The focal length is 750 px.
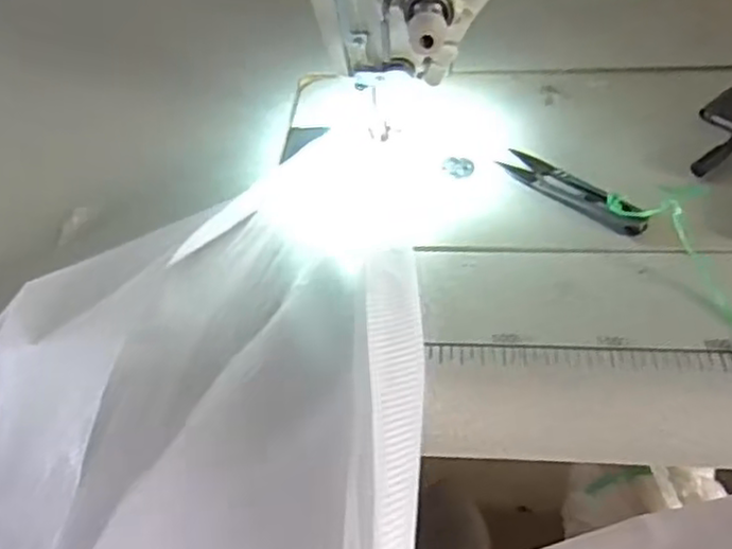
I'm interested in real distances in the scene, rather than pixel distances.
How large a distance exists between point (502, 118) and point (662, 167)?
0.104 m

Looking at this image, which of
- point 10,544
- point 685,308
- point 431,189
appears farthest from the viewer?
point 431,189

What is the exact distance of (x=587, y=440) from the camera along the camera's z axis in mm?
354

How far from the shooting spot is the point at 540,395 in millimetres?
357

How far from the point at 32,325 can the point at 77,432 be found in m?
0.060

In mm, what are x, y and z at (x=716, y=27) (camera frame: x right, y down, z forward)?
(262, -185, 564)

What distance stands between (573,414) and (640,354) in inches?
1.69

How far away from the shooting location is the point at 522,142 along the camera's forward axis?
468 mm

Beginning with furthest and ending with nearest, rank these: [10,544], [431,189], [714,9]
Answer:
1. [714,9]
2. [431,189]
3. [10,544]

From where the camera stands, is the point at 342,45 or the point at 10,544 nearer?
the point at 10,544

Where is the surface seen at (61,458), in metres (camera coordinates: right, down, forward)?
(-0.133, 0.081, 0.330)

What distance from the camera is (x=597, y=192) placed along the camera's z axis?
0.426 m

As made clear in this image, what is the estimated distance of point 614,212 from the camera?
0.414 meters

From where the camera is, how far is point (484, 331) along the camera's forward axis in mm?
372

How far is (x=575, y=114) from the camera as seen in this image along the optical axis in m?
0.481

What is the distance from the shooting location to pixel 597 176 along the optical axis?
44.0 centimetres

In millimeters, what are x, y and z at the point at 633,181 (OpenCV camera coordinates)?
(153, -53, 430)

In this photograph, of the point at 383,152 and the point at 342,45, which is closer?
the point at 342,45

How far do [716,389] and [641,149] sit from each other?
0.166 meters

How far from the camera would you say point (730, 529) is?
38.3 cm

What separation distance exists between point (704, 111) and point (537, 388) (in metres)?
0.229

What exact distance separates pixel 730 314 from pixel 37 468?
32.9cm
